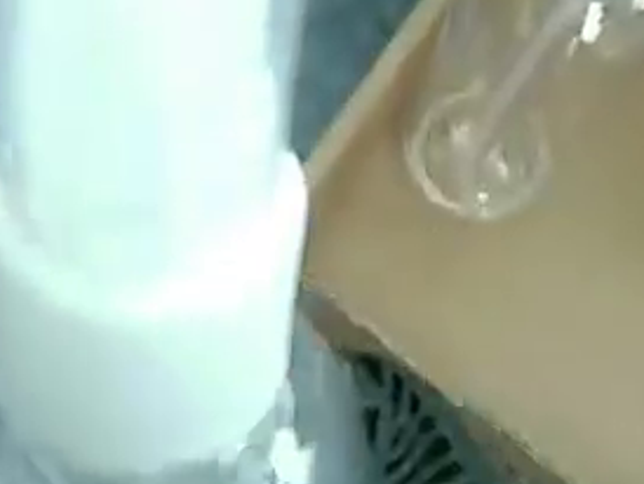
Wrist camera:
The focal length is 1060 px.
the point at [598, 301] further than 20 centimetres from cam Yep
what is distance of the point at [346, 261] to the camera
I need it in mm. 282
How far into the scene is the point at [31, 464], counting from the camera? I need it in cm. 9.0
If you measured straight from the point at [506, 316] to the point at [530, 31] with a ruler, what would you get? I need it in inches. 3.6
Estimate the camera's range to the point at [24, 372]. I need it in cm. 8.0
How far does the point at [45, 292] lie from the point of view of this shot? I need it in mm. 73
